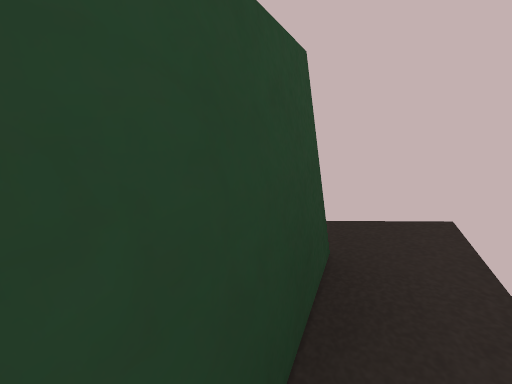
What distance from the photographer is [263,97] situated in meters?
1.43

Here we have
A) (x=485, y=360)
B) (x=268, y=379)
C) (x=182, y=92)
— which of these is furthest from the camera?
(x=485, y=360)

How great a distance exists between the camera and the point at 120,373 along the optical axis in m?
0.58

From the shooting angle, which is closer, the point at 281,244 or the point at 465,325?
the point at 281,244

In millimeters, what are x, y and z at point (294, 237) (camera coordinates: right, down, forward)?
(302, 357, 1797)

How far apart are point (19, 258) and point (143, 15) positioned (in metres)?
0.72

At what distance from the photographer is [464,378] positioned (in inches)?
53.31

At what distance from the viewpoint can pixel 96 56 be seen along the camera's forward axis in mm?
569

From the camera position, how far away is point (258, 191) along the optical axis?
1299 millimetres

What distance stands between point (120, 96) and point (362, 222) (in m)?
3.80

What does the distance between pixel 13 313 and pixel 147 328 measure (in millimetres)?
315

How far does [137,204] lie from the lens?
0.64 m

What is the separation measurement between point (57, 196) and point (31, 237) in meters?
0.09

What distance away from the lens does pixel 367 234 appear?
328.4 centimetres

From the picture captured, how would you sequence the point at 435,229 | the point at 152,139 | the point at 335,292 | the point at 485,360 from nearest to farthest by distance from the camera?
the point at 152,139
the point at 485,360
the point at 335,292
the point at 435,229

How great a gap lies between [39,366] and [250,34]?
5.149ft

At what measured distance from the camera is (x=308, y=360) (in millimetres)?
1627

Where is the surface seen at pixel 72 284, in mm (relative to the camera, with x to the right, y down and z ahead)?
(-400, 201, 499)

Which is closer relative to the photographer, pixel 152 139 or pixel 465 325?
pixel 152 139

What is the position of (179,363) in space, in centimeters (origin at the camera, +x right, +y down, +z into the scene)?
(-24.8, 55.6, 74.2)

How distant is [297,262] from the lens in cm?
182.7

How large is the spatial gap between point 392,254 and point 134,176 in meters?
2.94
